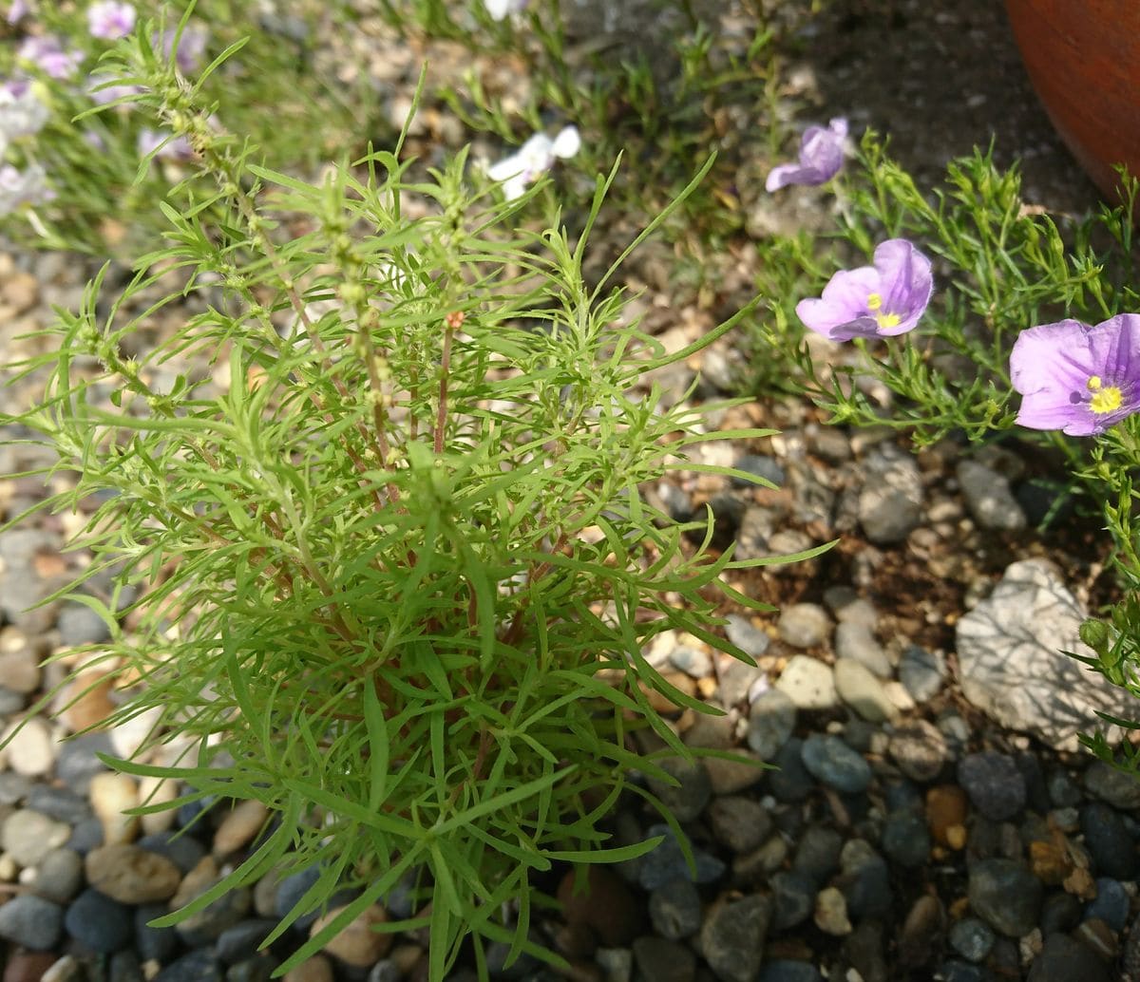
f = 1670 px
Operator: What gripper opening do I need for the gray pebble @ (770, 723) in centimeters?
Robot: 1.1 cm
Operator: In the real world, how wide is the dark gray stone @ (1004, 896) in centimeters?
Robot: 1.8 cm
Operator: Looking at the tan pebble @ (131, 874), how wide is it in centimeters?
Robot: 1.3 cm
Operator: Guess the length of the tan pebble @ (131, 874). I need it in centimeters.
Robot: 2.2 cm
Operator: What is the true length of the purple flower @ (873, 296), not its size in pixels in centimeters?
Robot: 2.9 cm
